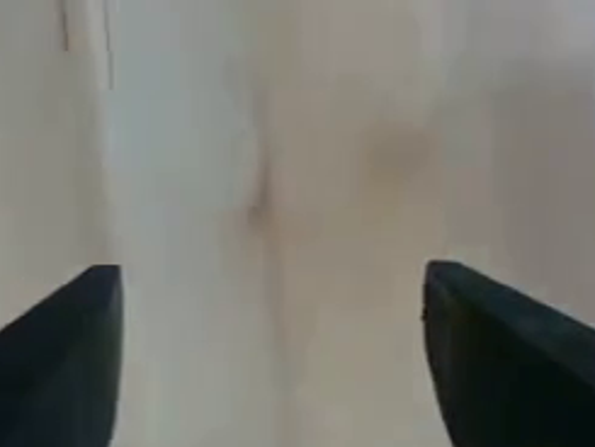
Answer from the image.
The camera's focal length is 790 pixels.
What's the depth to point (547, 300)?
Estimated at 21.6 centimeters.
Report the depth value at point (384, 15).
Point (384, 15) sits about 21.2 centimeters away.
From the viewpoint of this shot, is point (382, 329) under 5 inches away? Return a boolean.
false
